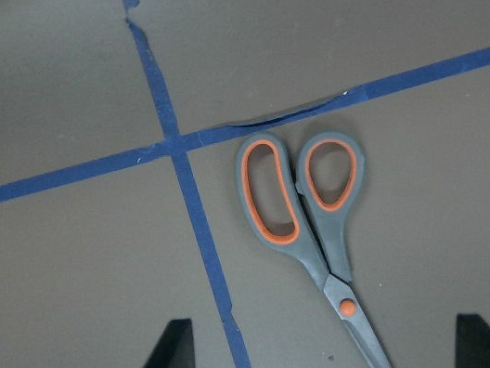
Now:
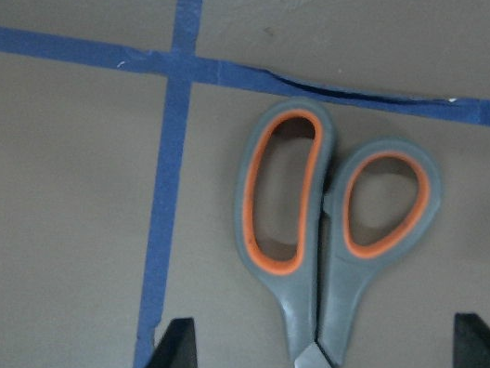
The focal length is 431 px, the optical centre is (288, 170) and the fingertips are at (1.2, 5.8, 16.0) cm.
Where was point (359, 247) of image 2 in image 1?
[330, 205]
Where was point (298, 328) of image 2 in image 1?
[316, 269]
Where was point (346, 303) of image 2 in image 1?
[337, 241]
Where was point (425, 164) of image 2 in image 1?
[345, 139]
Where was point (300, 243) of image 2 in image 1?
[294, 219]
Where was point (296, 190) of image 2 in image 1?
[277, 188]
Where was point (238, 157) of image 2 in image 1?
[234, 184]
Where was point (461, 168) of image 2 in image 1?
[368, 132]
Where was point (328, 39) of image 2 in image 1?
[255, 90]
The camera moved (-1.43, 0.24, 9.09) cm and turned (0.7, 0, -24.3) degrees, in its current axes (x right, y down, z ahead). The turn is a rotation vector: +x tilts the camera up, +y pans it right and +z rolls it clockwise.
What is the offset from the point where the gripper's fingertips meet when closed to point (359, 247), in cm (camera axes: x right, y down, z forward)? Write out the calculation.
Same point in image 1: (330, 205)
Lens distortion: small
With the camera's turn undone = (330, 205) rotated by (-0.7, 0, 24.3) degrees = (311, 224)
Parallax in x = 311 - 359 = -48 px
Pixels from centre = 311 - 288 = 23 px
Depth = (focal length * move right - pixels from centre * move ahead) / parallax = (431 * (-1.43) - 23 * 9.09) / (-48) = (-616.33 - 209.07) / (-48) = -825.4 / (-48) = 17.2 cm
Right of the camera = (x - centre x) * depth / focal length = (359 - 288) * 17.2 / 431 = 2.8 cm
Down from the camera = (y - centre y) * depth / focal length = (247 - 170) * 17.2 / 431 = 3.1 cm
From the fingertips = (right, down, depth) - fingertips = (2.8, 3.1, 17.2) - (1.2, 5.8, 16.0) = (1.6, -2.7, 1.2) cm
Would closing now pinch that exact spot? no
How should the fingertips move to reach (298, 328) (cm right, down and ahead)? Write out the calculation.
Same point in image 1: (316, 269)
Lens distortion: small
With the camera's turn undone = (316, 269) rotated by (-0.7, 0, 24.3) degrees = (272, 277)
Parallax in y = 277 - 328 = -51 px
Pixels from centre = 277 - 170 = 107 px
Depth = (focal length * move down - pixels from centre * move ahead) / parallax = (431 * 0.24 - 107 * 9.09) / (-51) = (103.44 - 972.63) / (-51) = -869.19 / (-51) = 17.0 cm
Right of the camera = (x - centre x) * depth / focal length = (298 - 288) * 17.0 / 431 = 0.4 cm
Down from the camera = (y - centre y) * depth / focal length = (328 - 170) * 17.0 / 431 = 6.2 cm
From the fingertips = (right, down, depth) - fingertips = (0.4, 6.2, 17.0) - (1.2, 5.8, 16.0) = (-0.8, 0.4, 1.0) cm
Would closing now pinch that exact spot? maybe
